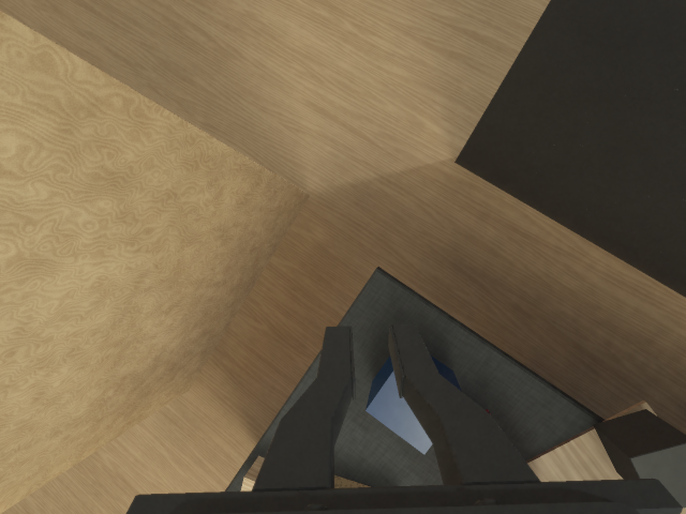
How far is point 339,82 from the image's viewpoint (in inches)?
36.02

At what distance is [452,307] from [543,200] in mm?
364

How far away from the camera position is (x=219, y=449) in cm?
102.8

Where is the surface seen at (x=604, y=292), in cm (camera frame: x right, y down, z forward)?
(69.8, 9.6, 78.6)

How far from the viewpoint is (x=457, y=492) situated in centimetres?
6.2

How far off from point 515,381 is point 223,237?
59.7cm

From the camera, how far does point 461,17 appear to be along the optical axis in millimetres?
841

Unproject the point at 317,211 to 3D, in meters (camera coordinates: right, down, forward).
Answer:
(-0.080, -0.145, 0.938)

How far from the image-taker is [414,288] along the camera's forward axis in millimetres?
884

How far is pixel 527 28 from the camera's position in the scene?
2.651 feet

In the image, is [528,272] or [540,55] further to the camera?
[528,272]

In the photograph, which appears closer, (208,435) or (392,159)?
(392,159)

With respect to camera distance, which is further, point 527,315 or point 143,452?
point 143,452

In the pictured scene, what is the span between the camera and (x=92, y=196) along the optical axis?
353 mm

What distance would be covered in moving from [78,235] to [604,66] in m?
0.650

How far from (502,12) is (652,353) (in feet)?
3.299

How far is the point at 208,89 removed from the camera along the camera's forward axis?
100.5 cm
